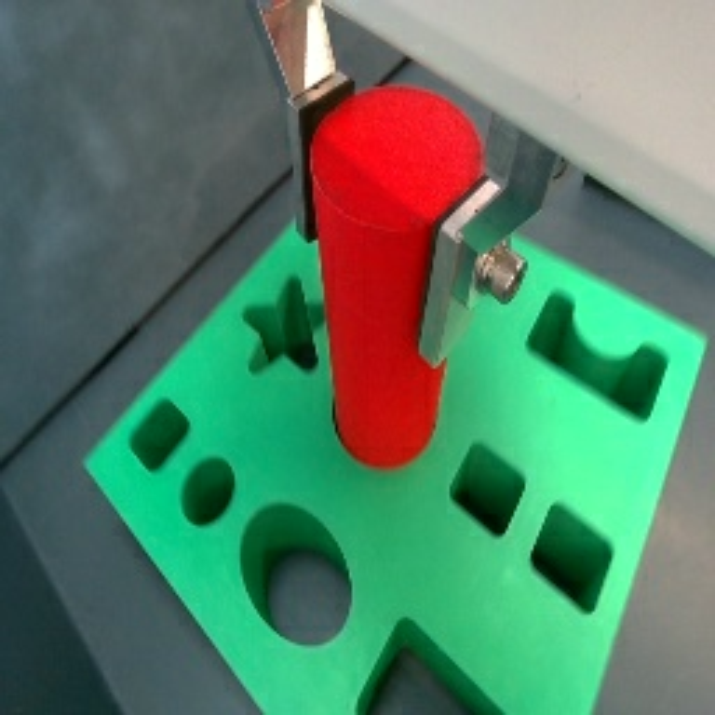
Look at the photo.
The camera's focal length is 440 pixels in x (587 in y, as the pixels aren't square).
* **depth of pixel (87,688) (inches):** 8.5
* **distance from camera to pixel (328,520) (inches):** 7.8
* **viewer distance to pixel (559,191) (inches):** 14.0
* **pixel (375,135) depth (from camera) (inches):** 5.3
